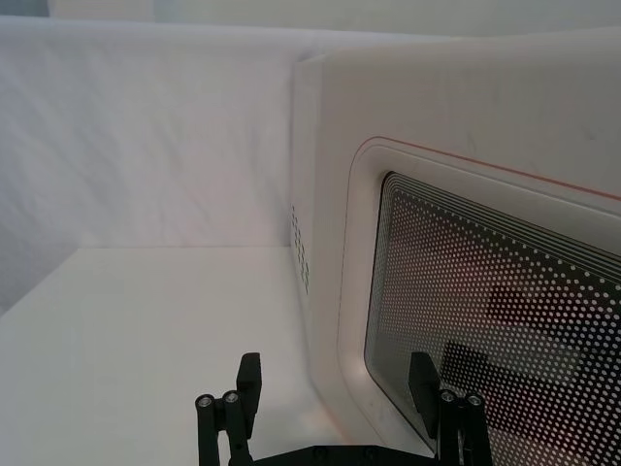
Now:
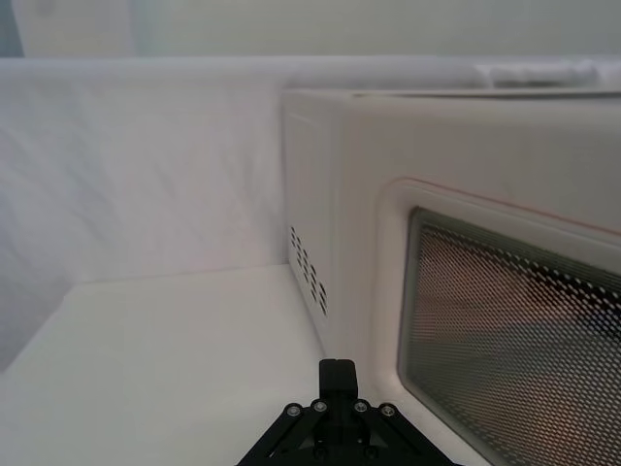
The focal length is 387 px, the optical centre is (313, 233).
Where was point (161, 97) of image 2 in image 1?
[170, 63]
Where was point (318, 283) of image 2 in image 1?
[305, 263]
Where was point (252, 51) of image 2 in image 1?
[270, 24]
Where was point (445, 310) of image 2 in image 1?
[412, 290]
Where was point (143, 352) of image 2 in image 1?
[125, 318]
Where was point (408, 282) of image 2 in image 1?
[378, 259]
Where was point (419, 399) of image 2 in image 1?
[382, 390]
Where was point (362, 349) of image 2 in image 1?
[333, 331]
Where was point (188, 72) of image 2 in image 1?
[199, 39]
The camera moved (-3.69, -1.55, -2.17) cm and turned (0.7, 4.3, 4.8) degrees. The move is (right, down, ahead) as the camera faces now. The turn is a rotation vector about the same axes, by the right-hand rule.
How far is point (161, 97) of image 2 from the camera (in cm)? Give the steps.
Match in image 1: (170, 63)
Lens distortion: small
Without the rotation = (170, 63) rotated by (-0.7, -4.3, -4.8) degrees = (123, 77)
Parallax in x = 123 − 161 = -38 px
Pixels from centre = 123 − 313 = -190 px
Depth = (focal length × move right − pixels from centre × move ahead) / parallax = (387 × (-3.69) − (-190) × (-2.17)) / (-38) = (-1428.03 − 412.3) / (-38) = -1840.33 / (-38) = 48.4 cm
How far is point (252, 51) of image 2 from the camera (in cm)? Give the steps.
Match in image 1: (270, 24)
Lens distortion: small
Without the rotation = (270, 24) rotated by (-0.7, -4.3, -4.8) degrees = (223, 33)
Parallax in x = 223 − 252 = -29 px
Pixels from centre = 223 − 313 = -90 px
Depth = (focal length × move right − pixels from centre × move ahead) / parallax = (387 × (-3.69) − (-90) × (-2.17)) / (-29) = (-1428.03 − 195.3) / (-29) = -1623.33 / (-29) = 56.0 cm
